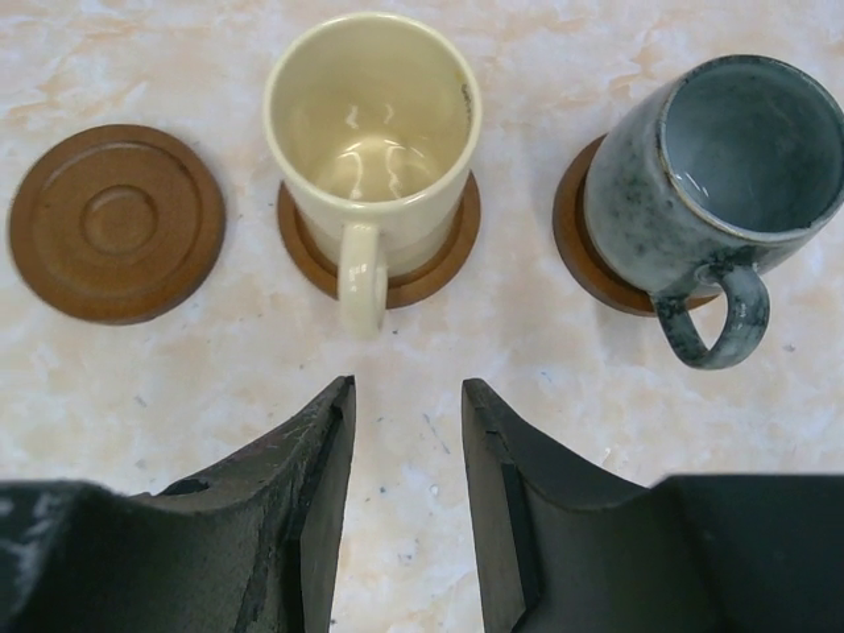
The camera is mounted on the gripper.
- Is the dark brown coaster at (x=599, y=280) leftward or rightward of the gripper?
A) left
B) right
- B
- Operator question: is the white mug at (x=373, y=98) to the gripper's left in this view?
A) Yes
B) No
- A
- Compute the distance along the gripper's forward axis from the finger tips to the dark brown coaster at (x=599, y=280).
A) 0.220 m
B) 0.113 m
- B
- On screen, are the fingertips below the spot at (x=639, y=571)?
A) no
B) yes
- A
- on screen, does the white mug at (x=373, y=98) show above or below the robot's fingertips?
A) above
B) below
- A
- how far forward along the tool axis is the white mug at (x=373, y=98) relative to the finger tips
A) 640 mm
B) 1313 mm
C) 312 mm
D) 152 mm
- D
